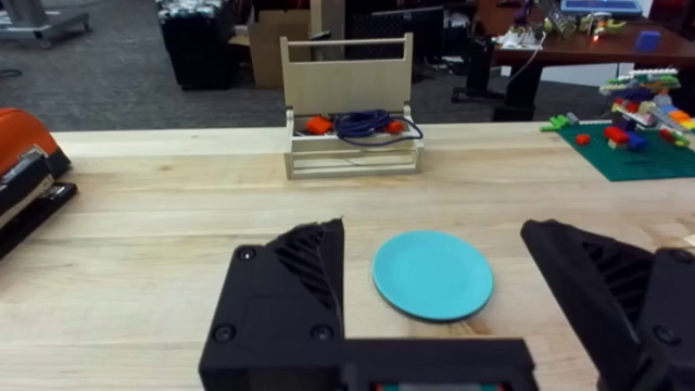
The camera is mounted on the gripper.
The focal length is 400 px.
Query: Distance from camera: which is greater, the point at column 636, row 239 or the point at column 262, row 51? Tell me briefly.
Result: That's the point at column 262, row 51.
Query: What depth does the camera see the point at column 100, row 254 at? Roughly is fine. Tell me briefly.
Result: Roughly 43 cm.
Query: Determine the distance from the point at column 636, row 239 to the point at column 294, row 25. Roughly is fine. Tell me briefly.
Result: Somewhere around 293 cm.
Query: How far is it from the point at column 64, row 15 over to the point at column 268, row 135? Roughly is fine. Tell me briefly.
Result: About 531 cm apart.
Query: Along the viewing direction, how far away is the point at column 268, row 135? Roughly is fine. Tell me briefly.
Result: About 65 cm.
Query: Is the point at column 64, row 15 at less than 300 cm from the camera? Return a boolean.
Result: False
